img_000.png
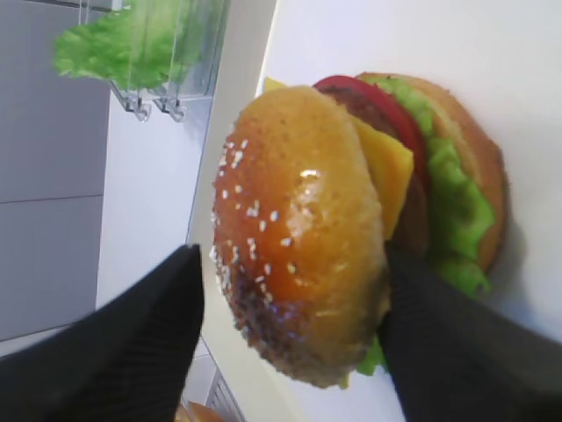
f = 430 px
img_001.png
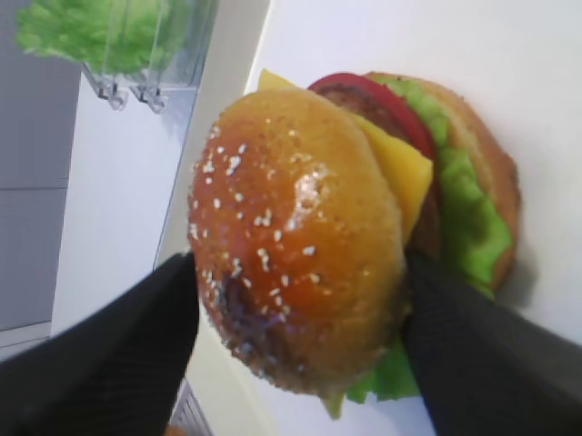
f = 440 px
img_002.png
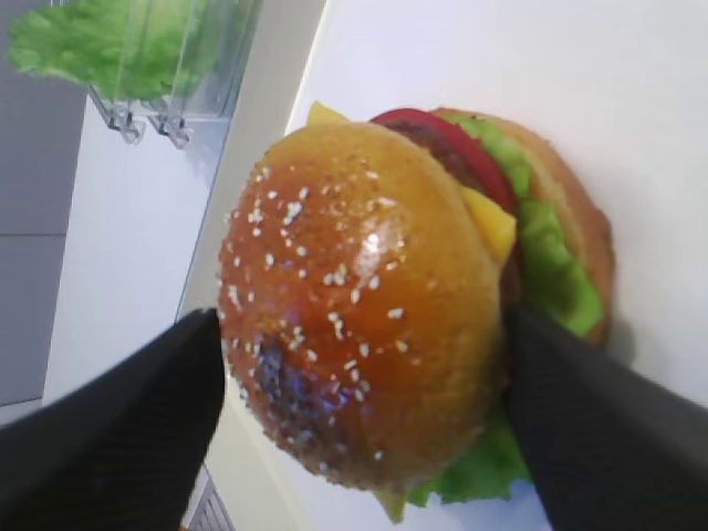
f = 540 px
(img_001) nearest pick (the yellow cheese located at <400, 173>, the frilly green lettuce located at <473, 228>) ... yellow cheese
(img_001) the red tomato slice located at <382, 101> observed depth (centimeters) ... 12.8
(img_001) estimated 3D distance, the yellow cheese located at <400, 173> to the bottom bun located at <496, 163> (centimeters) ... 4.7
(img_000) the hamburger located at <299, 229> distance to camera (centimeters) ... 9.7
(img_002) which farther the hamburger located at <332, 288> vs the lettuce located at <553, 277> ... lettuce
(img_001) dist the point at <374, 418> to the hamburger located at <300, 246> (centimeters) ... 13.7
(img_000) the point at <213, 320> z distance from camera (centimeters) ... 31.8
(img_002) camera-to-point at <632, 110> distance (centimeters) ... 14.4
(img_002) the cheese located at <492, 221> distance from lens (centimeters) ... 10.9
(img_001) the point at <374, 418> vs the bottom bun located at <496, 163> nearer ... bottom bun located at <496, 163>
